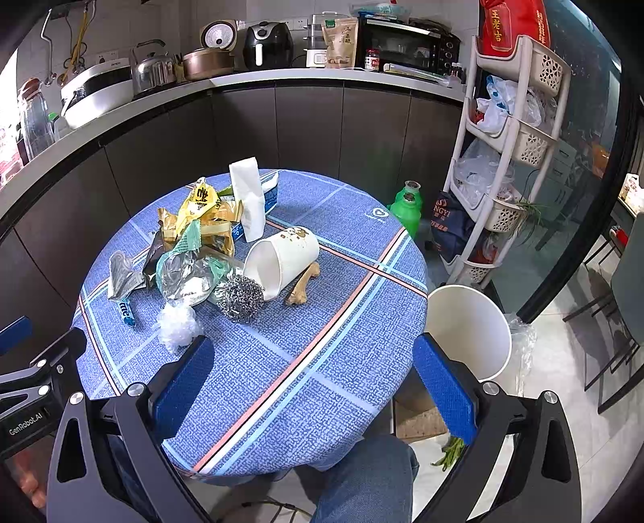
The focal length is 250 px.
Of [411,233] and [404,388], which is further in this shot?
[411,233]

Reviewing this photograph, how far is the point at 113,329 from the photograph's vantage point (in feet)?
0.810

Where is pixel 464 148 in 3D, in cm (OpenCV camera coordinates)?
(64.9, -53.1, 83.6)

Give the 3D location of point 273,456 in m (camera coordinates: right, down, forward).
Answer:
(-0.037, 0.163, 0.170)

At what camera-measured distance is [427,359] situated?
0.097 m

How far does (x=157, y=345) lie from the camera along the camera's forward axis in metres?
0.240

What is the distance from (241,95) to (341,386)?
4.041 feet

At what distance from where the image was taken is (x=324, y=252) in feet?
1.138

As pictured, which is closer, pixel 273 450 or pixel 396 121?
pixel 273 450

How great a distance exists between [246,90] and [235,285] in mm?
1107

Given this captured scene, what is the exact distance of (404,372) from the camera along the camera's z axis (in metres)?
0.228

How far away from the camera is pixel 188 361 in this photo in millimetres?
87

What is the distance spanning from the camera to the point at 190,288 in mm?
262

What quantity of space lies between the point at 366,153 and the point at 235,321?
109.4 centimetres

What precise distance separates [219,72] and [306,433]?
144.8 centimetres

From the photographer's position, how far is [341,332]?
0.261 metres

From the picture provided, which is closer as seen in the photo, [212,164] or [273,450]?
[273,450]
